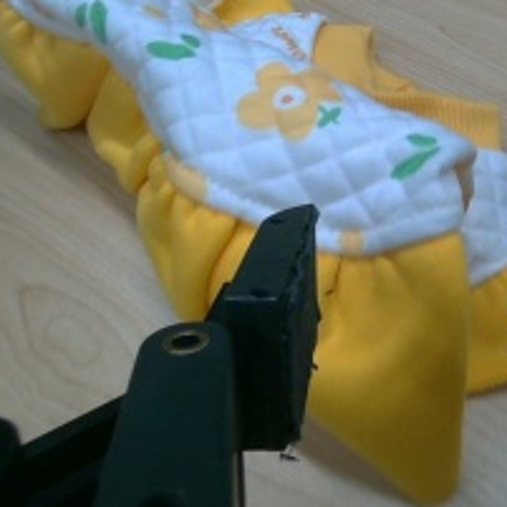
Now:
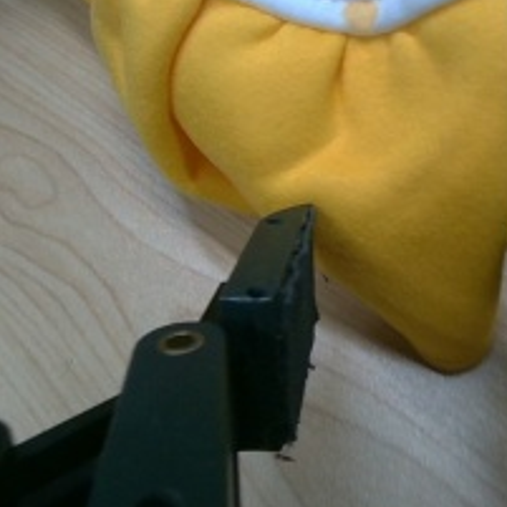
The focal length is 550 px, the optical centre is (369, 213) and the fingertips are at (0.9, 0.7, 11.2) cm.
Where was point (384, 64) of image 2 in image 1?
[369, 279]
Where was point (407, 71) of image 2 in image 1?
[386, 287]
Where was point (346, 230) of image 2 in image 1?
[344, 408]
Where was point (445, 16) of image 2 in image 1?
[411, 252]
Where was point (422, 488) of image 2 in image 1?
out of view
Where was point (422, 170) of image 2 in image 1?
[398, 364]
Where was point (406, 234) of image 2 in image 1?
[388, 412]
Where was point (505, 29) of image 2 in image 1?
[453, 266]
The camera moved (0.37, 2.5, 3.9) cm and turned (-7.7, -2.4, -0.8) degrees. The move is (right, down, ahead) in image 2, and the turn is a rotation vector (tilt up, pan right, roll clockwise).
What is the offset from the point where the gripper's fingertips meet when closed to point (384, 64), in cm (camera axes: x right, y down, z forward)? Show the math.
Same point in image 1: (369, 279)
Lens distortion: small
Corrected for the turn = (369, 279) rotated by (7.7, 2.4, 0.8) degrees = (392, 205)
Shift in y = 205 - 64 = 141 px
Pixels from centre = 205 - 213 = -8 px
Depth = (focal length · move down - pixels from centre · move ahead) / shift = (550 · 2.5 - (-8) · 3.9) / 141 = (1375 - (-31.2)) / 141 = 1406.2 / 141 = 10.0 cm
Right of the camera = (x - centre x) · depth / focal length = (384 - 369) · 10.0 / 550 = 0.3 cm
Down from the camera = (y - centre y) · depth / focal length = (64 - 213) · 10.0 / 550 = -2.7 cm
From the fingertips = (right, down, depth) - fingertips = (0.3, -2.7, 10.0) - (0.9, 0.7, 11.2) = (-0.6, -3.4, -1.2) cm
Between the fingers? no
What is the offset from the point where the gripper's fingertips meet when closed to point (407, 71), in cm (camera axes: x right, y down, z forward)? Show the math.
Same point in image 1: (386, 287)
Lens distortion: small
Corrected for the turn = (386, 287) rotated by (7.7, 2.4, 0.8) degrees = (408, 213)
Shift in y = 213 - 71 = 142 px
Pixels from centre = 213 - 213 = 0 px
Depth = (focal length · move down - pixels from centre · move ahead) / shift = (550 · 2.5 - 0 · 3.9) / 142 = (1375 - 0) / 142 = 1375 / 142 = 9.7 cm
Right of the camera = (x - centre x) · depth / focal length = (407 - 369) · 9.7 / 550 = 0.7 cm
Down from the camera = (y - centre y) · depth / focal length = (71 - 213) · 9.7 / 550 = -2.5 cm
From the fingertips = (right, down, depth) - fingertips = (0.7, -2.5, 9.7) - (0.9, 0.7, 11.2) = (-0.2, -3.2, -1.5) cm
Between the fingers? no
